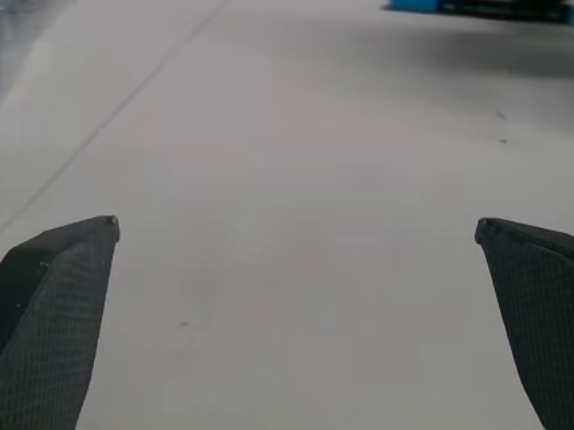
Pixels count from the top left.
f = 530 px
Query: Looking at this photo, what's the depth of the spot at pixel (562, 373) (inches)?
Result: 3.1 in.
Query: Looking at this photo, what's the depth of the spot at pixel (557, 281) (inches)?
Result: 3.2 in.
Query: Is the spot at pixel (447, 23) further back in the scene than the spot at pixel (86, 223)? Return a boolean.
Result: True
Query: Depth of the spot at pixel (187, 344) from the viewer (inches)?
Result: 7.8 in.
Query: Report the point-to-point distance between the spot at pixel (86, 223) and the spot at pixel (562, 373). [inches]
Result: 3.2 in.
